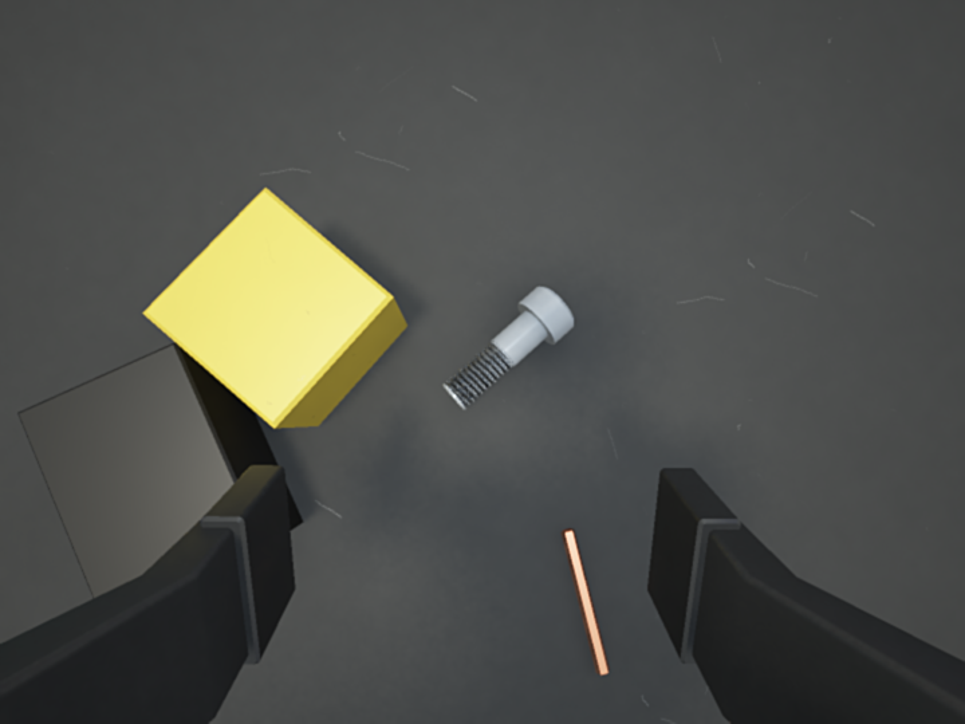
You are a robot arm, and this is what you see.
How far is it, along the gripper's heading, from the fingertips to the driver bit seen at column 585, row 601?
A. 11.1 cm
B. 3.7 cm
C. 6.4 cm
C

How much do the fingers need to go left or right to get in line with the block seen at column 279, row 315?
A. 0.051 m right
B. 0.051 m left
B

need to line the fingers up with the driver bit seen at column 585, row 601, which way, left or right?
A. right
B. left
A

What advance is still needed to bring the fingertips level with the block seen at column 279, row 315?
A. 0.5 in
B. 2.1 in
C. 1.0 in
B

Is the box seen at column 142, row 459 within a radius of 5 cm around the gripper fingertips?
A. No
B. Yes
A

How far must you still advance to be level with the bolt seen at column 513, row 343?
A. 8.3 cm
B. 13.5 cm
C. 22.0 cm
A

